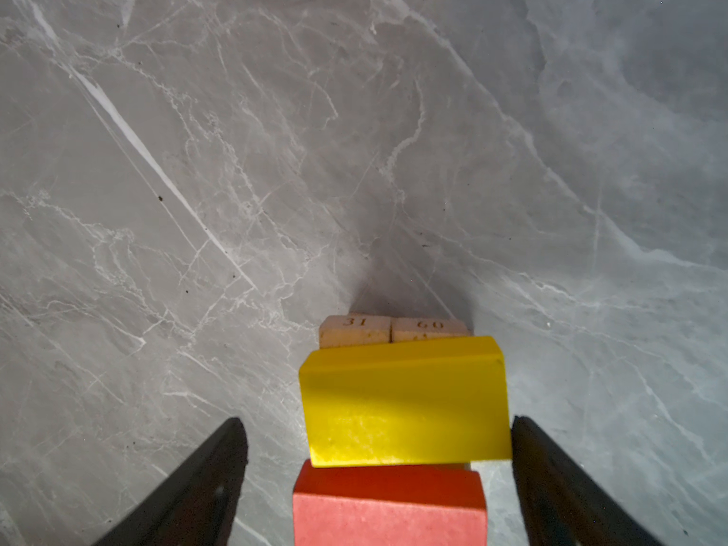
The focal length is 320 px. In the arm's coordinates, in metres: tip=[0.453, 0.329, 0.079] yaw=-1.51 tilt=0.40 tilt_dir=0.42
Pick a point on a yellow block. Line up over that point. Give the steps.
Yellow block: pixel (402, 404)
Where the gripper would land: (373, 434)
Offset right in the picture ≈ 0.009 m
Offset up in the picture ≈ 0.009 m
Picture right, in the arm's axes = (cos(yaw), sin(yaw)) = (cos(-1.51), sin(-1.51)) = (0.061, -0.998)
Picture up, in the arm's axes = (-sin(yaw), cos(yaw)) = (0.998, 0.061)
Move = offset right · picture right + offset up · picture up = 0.009 · (0.061, -0.998) + 0.009 · (0.998, 0.061) = (0.010, -0.008) m
Goal = tip + move = (0.453, 0.329) + (0.010, -0.008) = (0.463, 0.321) m
Length of the move = √(0.010² + (-0.008)²) = 0.013 m
Already lined up (within 0.02 m)? 0.013 < 0.02, so yes
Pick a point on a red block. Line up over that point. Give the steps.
Red block: pixel (405, 505)
Where the gripper would land: (373, 434)
Offset right in the picture ≈ 0.010 m
Offset up in the picture ≈ -0.021 m
Picture right, in the arm's axes = (cos(yaw), sin(yaw)) = (cos(-1.51), sin(-1.51)) = (0.061, -0.998)
Picture up, in the arm's axes = (-sin(yaw), cos(yaw)) = (0.998, 0.061)
Move = offset right · picture right + offset up · picture up = 0.010 · (0.061, -0.998) + (-0.021) · (0.998, 0.061) = (-0.020, -0.011) m
Goal = tip + move = (0.453, 0.329) + (-0.020, -0.011) = (0.433, 0.318) m
Length of the move = √((-0.020)² + (-0.011)²) = 0.023 m
Already lined up (within 0.02 m)? 0.023 ≥ 0.02, so no
